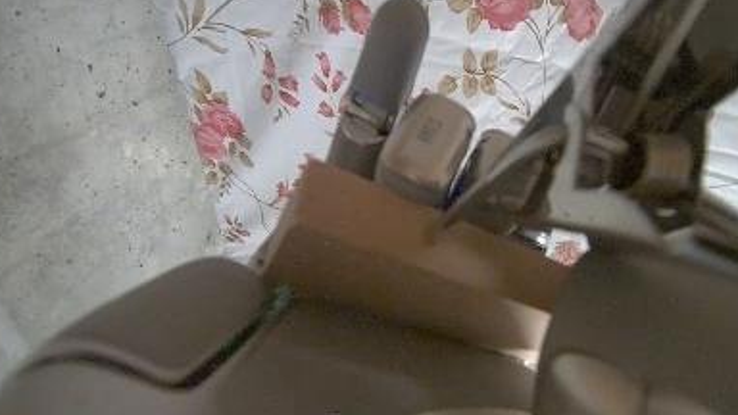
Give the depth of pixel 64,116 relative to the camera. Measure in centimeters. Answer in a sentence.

The depth of pixel 64,116 is 57.9 centimeters.

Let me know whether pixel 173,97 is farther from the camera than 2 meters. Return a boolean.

false

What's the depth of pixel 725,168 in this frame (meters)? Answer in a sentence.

From where the picture was taken, pixel 725,168 is about 0.352 meters away.

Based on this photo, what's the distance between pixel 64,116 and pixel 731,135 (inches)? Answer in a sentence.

The actual distance between pixel 64,116 and pixel 731,135 is close to 28.3 inches.

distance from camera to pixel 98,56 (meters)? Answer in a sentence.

Pixel 98,56 appears at a camera distance of 0.600 meters.

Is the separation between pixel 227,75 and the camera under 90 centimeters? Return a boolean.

true

